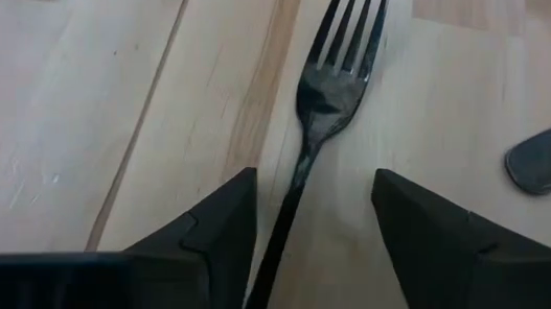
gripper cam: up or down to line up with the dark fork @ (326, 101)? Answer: Up
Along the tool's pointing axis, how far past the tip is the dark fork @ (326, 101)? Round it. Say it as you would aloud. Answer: One centimetre
